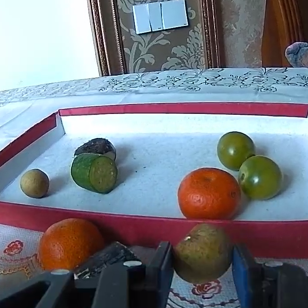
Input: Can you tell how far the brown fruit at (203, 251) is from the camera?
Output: 13.1cm.
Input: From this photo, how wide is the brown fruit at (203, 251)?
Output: 2.6cm.
